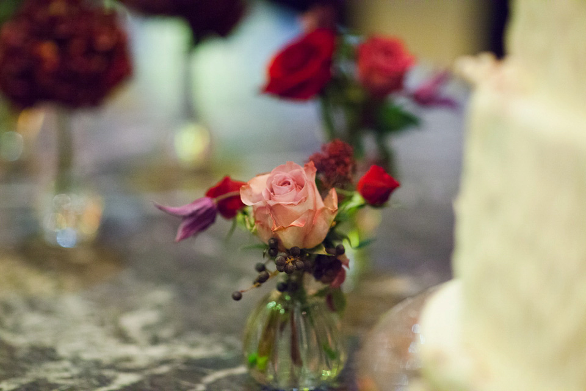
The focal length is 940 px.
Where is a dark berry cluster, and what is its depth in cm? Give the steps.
Position in the image: (296, 265)
Endpoints: (232, 294), (344, 252)
Size in the image = √((344 - 232)² + (294 - 252)²) = 120 px
Physical size ≈ 7.6 cm
Depth = focal length · physical size / size in the image = 940 · 7.6 / 120 = 59.5 cm
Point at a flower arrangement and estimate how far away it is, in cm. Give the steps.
Position in the image: (295, 214)
Endpoints: (177, 232), (388, 199)
Size in the image = √((388 - 177)² + (232 - 199)²) = 214 px
Physical size ≈ 13.5 cm
Depth = focal length · physical size / size in the image = 940 · 13.5 / 214 = 59.3 cm
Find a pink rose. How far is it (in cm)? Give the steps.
Position in the image: (290, 206)
Endpoints: (248, 181), (328, 230)
Size in the image = √((328 - 248)² + (230 - 181)²) = 94 px
Physical size ≈ 5.8 cm
Depth = focal length · physical size / size in the image = 940 · 5.8 / 94 = 58.0 cm
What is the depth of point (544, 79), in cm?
69.9
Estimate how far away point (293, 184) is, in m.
0.578
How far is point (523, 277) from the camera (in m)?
0.687
